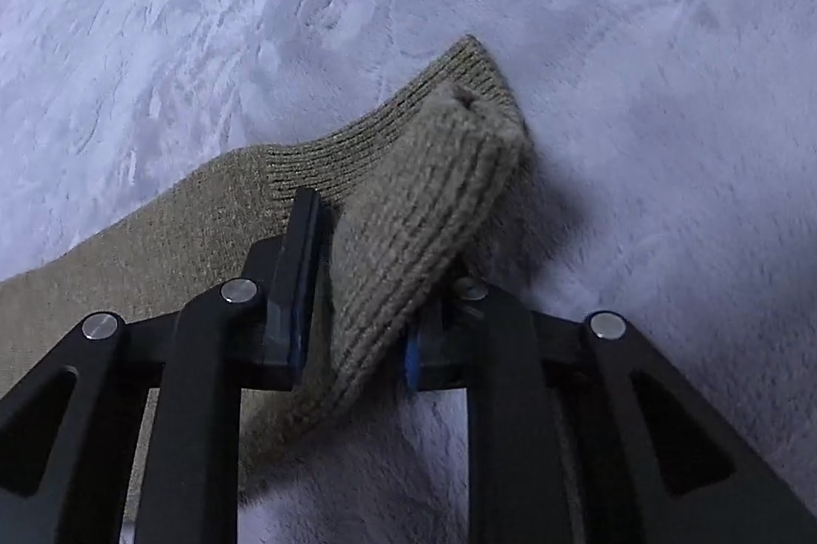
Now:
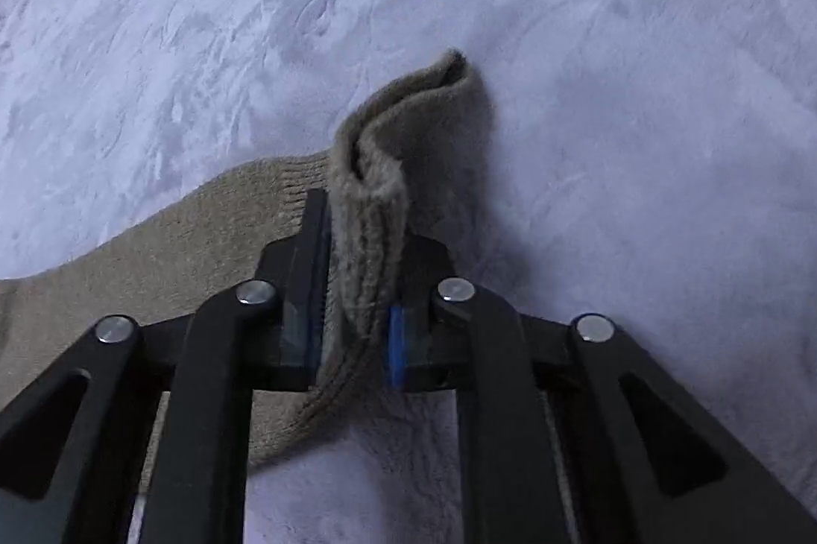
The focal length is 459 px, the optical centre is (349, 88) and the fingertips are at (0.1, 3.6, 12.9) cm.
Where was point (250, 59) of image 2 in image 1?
[240, 49]
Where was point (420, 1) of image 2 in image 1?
out of view
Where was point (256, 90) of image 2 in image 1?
[250, 92]
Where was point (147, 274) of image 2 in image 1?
[116, 282]
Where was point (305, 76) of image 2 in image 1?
[313, 81]
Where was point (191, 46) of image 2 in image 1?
[174, 29]
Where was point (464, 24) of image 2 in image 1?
[512, 31]
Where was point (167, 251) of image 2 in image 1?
[138, 257]
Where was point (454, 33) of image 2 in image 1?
[500, 41]
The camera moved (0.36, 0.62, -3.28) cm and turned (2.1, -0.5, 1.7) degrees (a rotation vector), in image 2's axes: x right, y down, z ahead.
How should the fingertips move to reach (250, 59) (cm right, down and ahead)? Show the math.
Same point in image 1: (240, 49)
Lens distortion: small
Without the rotation = (240, 49) rotated by (-2.1, 0.5, -1.7) degrees = (244, 69)
Parallax in y = 69 − 59 = 10 px
Pixels from centre = 69 − 88 = -19 px
Depth = (focal length × move down − pixels from centre × move ahead) / parallax = (459 × 0.62 − (-19) × (-3.28)) / 10 = (284.58 − 62.32) / 10 = 222.26 / 10 = 22.2 cm
Right of the camera = (x − centre x) × depth / focal length = (250 − 349) × 22.2 / 459 = -4.8 cm
Down from the camera = (y − centre y) × depth / focal length = (59 − 88) × 22.2 / 459 = -1.4 cm
Offset = (right, down, depth) − fingertips = (-4.8, -1.4, 22.2) − (0.1, 3.6, 12.9) = (-4.9, -5.0, 9.3) cm
Would the fingertips close on that exact spot? no
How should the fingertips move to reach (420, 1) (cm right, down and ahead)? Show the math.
Same point in image 1: out of view, so can't triangulate
Depth by eye ≈ 15.8 cm
Right of the camera = (x − centre x) × depth / focal length = (420 − 349) × 15.8 / 459 = 2.4 cm
Down from the camera = (y − centre y) × depth / focal length = (1 − 88) × 15.8 / 459 = -3.0 cm
Offset = (right, down, depth) − fingertips = (2.4, -3.0, 15.8) − (0.1, 3.6, 12.9) = (2.3, -6.6, 2.9) cm
Would the fingertips close on that exact spot? no
